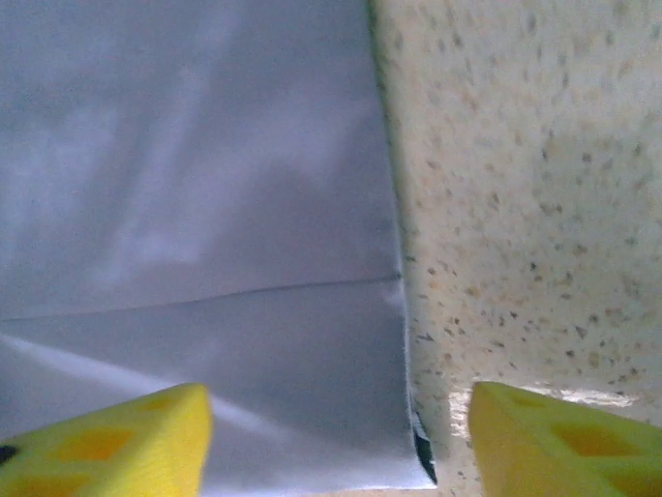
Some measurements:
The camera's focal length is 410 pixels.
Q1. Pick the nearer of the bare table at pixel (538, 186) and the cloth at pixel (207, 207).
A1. the bare table

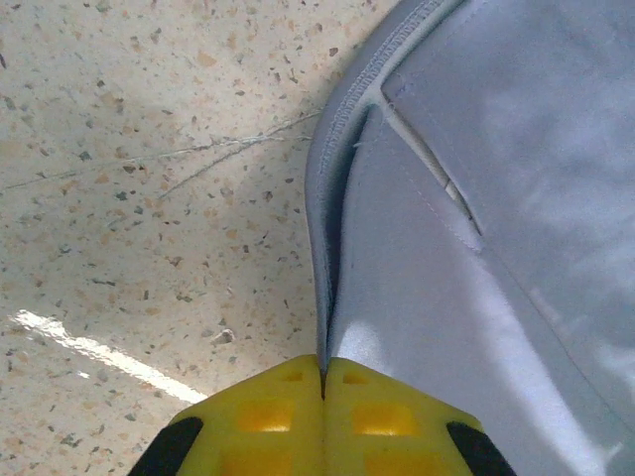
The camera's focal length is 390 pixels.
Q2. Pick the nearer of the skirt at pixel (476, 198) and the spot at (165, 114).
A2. the spot at (165, 114)

